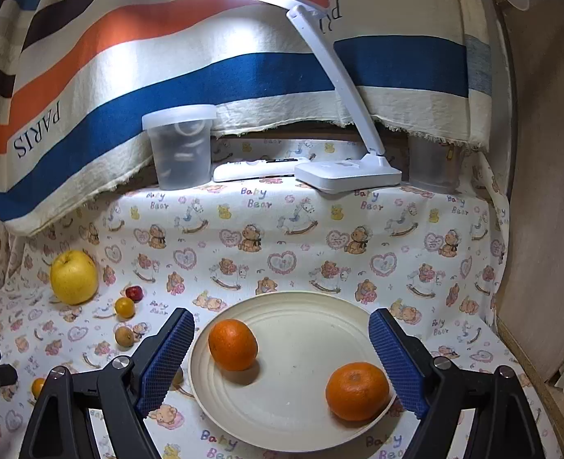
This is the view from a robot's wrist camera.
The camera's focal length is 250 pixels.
- How much more distant than the point at 450,100 is the point at 450,174?
- around 3.1 inches
- Compared with the point at 342,413, is the point at 236,60 farther from the camera? Yes or no?
- yes
- Would you say the point at 173,236 or the point at 350,381 is farther from the camera?
- the point at 173,236
- Kindly provide the distance between the point at 173,236 and the point at 450,174.
- around 14.9 inches
- I need to know: is the point at 247,180 over 20 inches from the camera? Yes or no?
- no
- Taking depth into account, what's the distance between the point at 247,180 and the point at 236,60?
- around 6.6 inches
